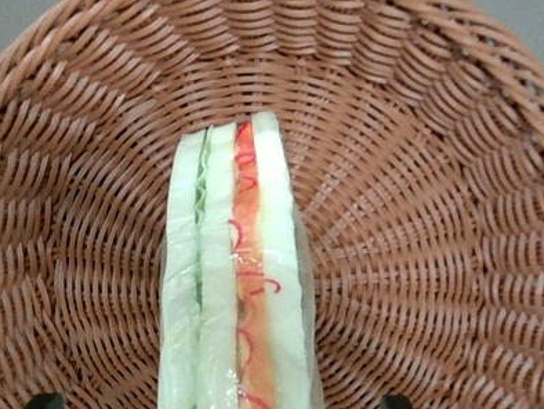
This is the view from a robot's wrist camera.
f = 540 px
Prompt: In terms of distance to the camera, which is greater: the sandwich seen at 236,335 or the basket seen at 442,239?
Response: The basket, by depth.

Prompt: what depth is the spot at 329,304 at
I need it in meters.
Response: It's roughly 0.263 meters from the lens.

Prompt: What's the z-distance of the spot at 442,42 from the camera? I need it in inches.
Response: 8.6 inches from the camera.

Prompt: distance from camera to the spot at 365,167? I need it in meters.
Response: That's 0.258 meters.

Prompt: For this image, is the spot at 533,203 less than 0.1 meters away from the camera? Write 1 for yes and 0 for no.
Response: 0

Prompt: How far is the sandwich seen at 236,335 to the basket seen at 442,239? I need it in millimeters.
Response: 130 millimeters or so.

